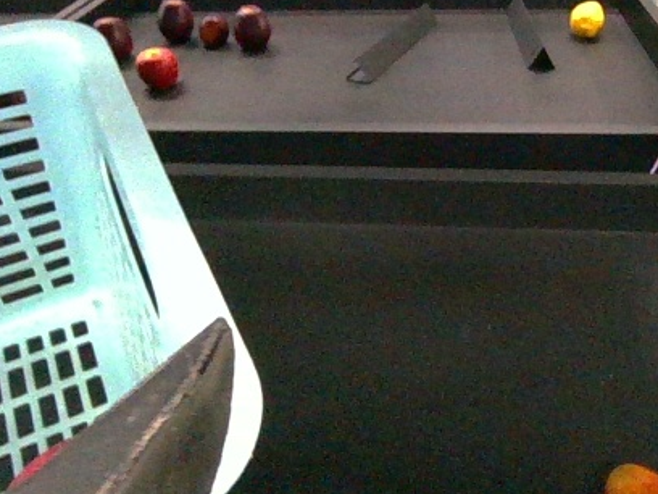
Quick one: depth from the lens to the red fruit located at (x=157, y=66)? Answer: ~1124 millimetres
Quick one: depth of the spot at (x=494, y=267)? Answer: ~723 millimetres
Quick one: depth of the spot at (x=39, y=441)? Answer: ~403 millimetres
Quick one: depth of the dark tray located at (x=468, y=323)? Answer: ~659 millimetres
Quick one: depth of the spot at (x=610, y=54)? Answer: ~1127 millimetres
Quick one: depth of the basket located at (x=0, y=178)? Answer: ~392 millimetres
